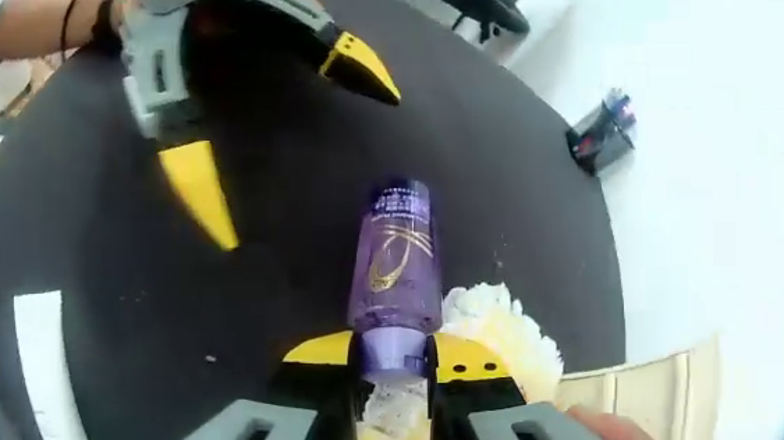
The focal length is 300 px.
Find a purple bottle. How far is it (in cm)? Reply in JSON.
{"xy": [396, 286], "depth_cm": 11.6}
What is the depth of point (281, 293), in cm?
13.4
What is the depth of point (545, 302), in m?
0.225
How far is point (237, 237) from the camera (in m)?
0.135
